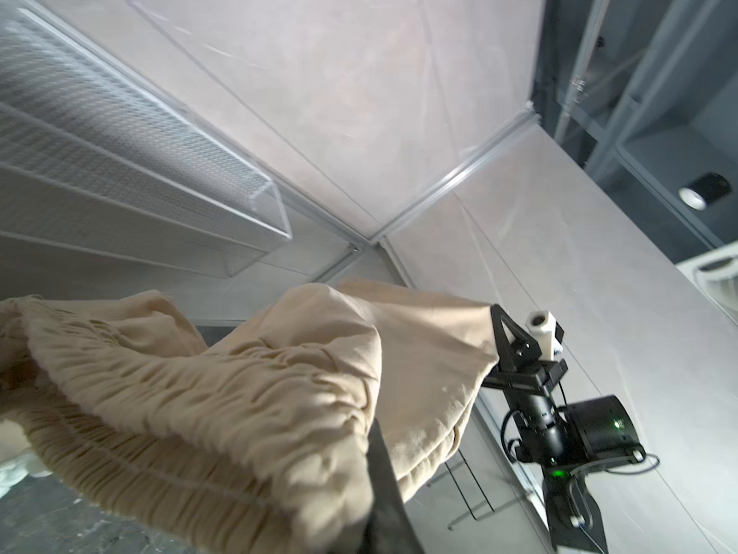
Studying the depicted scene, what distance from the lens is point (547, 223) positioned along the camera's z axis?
28.76 inches

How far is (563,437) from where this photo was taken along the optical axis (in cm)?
42.7

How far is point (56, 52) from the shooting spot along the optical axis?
0.796ft

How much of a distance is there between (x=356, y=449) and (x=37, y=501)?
22.88 inches

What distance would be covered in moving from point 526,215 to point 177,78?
72.7 cm

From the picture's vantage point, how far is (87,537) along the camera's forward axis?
0.414 meters

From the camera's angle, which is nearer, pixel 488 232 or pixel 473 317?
pixel 473 317

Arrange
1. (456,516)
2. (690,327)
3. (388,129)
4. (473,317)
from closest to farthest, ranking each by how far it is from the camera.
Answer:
(473,317) < (388,129) < (690,327) < (456,516)

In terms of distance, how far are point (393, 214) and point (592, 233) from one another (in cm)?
45.2

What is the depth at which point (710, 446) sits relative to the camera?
1.925 feet

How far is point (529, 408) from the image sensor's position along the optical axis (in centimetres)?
41.0

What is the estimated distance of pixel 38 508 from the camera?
0.388 metres

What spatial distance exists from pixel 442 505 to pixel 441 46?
2.856 feet

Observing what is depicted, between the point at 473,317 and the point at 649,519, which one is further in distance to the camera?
the point at 649,519

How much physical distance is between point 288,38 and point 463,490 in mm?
865

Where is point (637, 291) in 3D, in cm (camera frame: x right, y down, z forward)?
(54.0, 2.6, 65.3)

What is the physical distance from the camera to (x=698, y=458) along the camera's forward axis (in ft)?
1.937

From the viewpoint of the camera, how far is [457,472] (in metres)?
0.740

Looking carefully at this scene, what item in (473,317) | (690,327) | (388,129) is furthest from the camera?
(690,327)

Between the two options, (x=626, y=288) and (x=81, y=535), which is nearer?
(x=81, y=535)

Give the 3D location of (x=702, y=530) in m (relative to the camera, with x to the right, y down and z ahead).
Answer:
(0.569, 0.405, 0.578)

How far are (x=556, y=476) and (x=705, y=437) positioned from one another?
1.337 ft

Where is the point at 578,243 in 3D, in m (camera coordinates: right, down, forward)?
(0.459, -0.070, 0.702)
